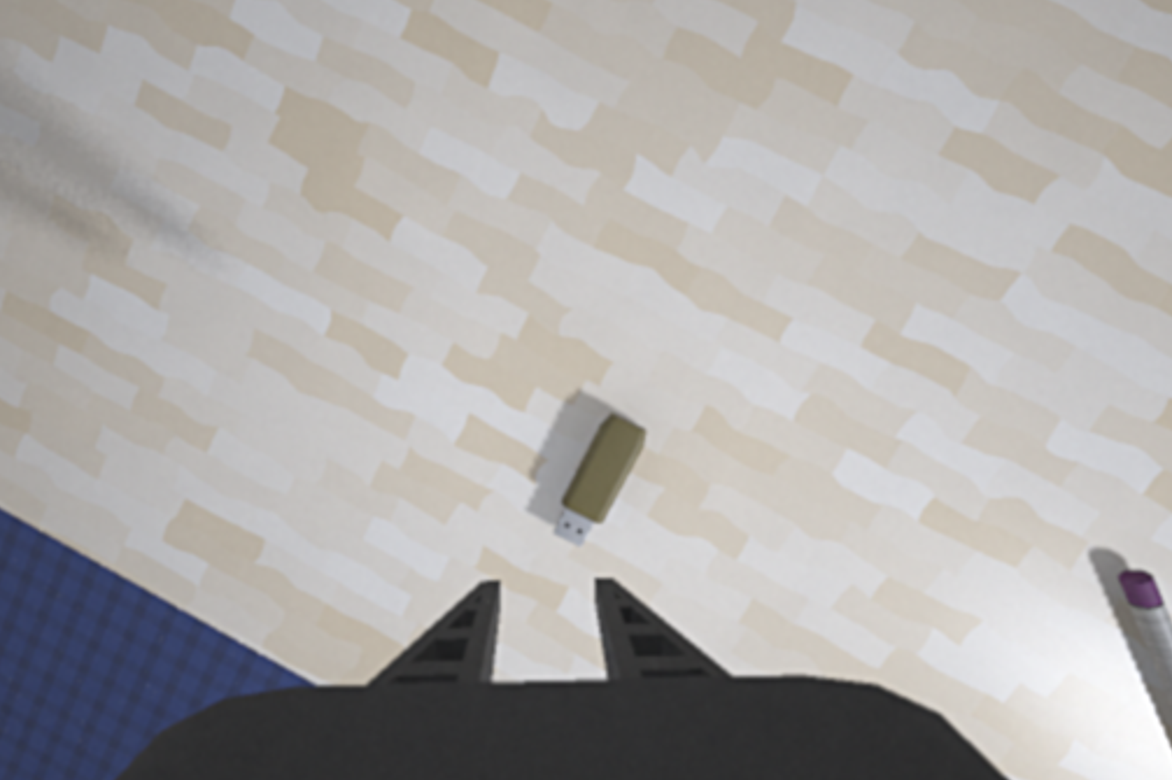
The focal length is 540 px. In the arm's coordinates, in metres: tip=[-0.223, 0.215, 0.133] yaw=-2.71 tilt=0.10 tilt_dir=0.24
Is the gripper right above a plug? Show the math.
Plug: pixel (599, 478)
Where the gripper would land: (565, 498)
Offset right in the image: about 0.013 m
Offset up in the image: about 0.008 m
Image right, in the arm's axes = (cos(yaw), sin(yaw)) = (cos(-2.71), sin(-2.71)) = (-0.908, -0.418)
Image up, in the arm's axes = (-sin(yaw), cos(yaw)) = (0.418, -0.908)
Move = offset right * image right + offset up * image up = 0.013 * (-0.908, -0.418) + 0.008 * (0.418, -0.908) = (-0.008, -0.013) m
Goal = tip + move = (-0.223, 0.215) + (-0.008, -0.013) = (-0.231, 0.202) m
Distance to move = sqrt((-0.008)^2 + (-0.013)^2) = 0.015 m
Lined up (within 0.02 m)? 0.015 < 0.02, so yes
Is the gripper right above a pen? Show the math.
Pen: pixel (1163, 646)
Where the gripper would land: (565, 498)
Offset right in the image: about 0.206 m
Offset up in the image: about -0.051 m
Image right, in the arm's axes = (cos(yaw), sin(yaw)) = (cos(-2.71), sin(-2.71)) = (-0.908, -0.418)
Image up, in the arm's axes = (-sin(yaw), cos(yaw)) = (0.418, -0.908)
Move = offset right * image right + offset up * image up = 0.206 * (-0.908, -0.418) + (-0.051) * (0.418, -0.908) = (-0.208, -0.040) m
Goal = tip + move = (-0.223, 0.215) + (-0.208, -0.040) = (-0.431, 0.175) m
Distance to move = sqrt((-0.208)^2 + (-0.040)^2) = 0.212 m
Lined up (within 0.02 m)? 0.212 >= 0.02, so no
